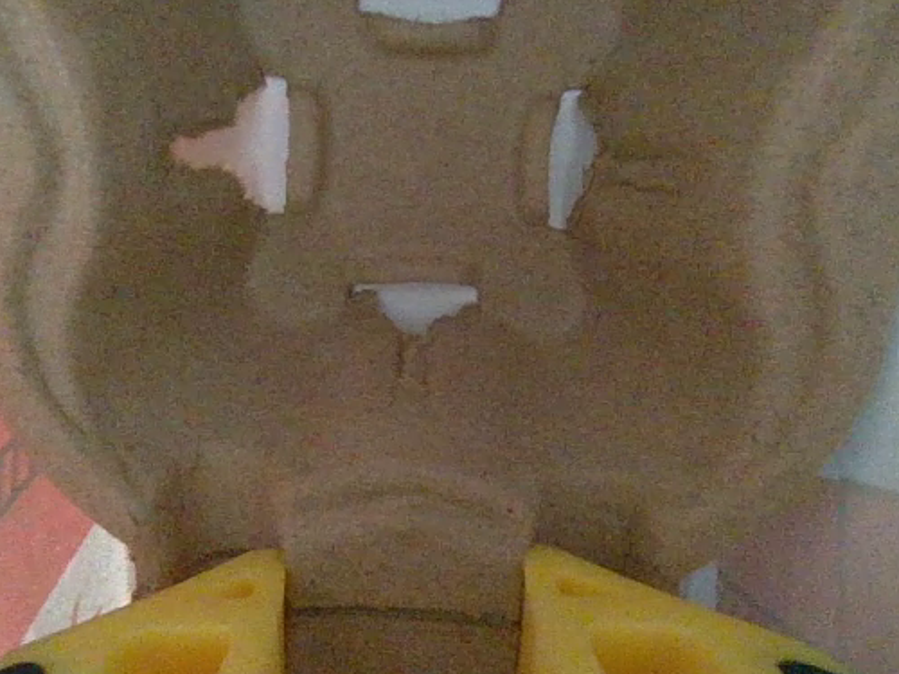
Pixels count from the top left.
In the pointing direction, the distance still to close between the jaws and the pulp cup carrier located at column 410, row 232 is 3.0 centimetres.
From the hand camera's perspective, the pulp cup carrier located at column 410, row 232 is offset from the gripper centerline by 3.9 centimetres up.
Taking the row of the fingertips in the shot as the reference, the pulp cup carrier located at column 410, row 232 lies above it.
